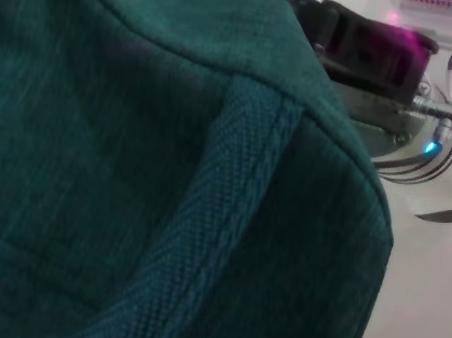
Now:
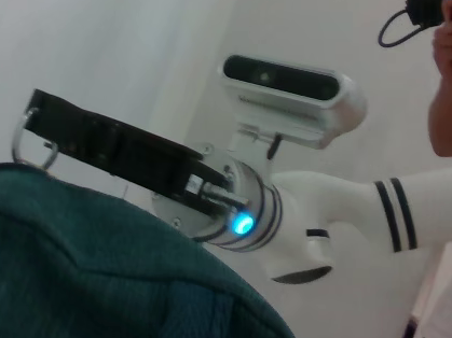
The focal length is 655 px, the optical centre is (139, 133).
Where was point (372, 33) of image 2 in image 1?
out of view
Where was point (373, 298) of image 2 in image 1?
out of view
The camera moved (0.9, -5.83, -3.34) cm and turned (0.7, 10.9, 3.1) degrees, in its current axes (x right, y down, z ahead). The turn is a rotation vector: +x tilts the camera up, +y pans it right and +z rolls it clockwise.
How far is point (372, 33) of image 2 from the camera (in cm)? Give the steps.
In image 1: out of view, so can't triangulate
Depth ~ 167.8 cm
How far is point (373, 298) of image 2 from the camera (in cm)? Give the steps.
In image 1: out of view, so can't triangulate
Depth ~ 164.2 cm
